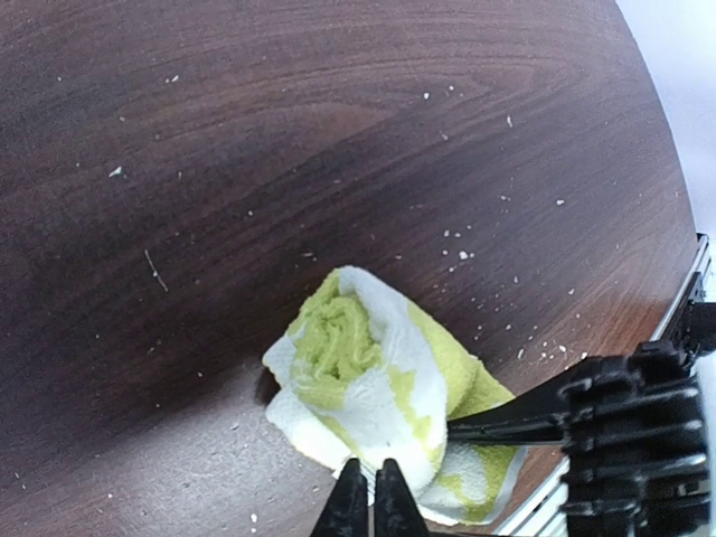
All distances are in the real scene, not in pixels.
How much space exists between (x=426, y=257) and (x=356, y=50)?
0.378 feet

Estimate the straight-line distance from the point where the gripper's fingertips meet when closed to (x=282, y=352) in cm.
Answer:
6.5

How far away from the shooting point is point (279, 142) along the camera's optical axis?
6.09 inches

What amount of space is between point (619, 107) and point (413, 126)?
28.3cm

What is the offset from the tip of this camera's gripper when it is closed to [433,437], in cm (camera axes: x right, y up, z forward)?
(2.3, -0.4, 3.4)

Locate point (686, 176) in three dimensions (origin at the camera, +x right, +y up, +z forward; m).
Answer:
(0.467, 0.152, 0.401)

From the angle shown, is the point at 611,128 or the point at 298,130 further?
the point at 611,128

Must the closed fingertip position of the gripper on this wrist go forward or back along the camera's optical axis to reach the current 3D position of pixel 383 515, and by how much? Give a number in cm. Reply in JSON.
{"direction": "back", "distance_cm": 2.6}

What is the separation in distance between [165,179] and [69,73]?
72 mm

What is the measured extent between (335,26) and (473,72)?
94 millimetres

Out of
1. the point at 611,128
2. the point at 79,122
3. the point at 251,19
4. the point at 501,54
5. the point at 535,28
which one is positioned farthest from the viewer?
the point at 611,128

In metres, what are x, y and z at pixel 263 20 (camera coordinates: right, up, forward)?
(-0.051, 0.127, 0.150)

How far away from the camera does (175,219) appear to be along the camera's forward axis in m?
0.14

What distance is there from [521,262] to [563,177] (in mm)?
84

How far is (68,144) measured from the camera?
114 millimetres

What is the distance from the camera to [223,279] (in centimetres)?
14.4

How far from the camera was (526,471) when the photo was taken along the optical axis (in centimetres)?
22.4

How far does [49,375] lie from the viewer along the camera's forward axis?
0.11 meters

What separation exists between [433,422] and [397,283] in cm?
7.3

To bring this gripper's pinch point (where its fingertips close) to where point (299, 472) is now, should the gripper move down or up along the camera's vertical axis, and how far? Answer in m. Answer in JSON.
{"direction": "down", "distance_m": 0.035}

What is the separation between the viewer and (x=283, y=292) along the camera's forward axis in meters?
0.15

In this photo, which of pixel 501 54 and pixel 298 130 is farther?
pixel 501 54

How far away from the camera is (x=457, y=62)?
0.20 meters

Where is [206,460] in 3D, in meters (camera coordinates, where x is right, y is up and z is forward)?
(-0.068, -0.076, 0.137)

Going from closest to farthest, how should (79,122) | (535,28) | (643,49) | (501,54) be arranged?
(79,122)
(501,54)
(535,28)
(643,49)

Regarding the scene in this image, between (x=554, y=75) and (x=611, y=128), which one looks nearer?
(x=554, y=75)

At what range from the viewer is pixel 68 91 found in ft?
0.37
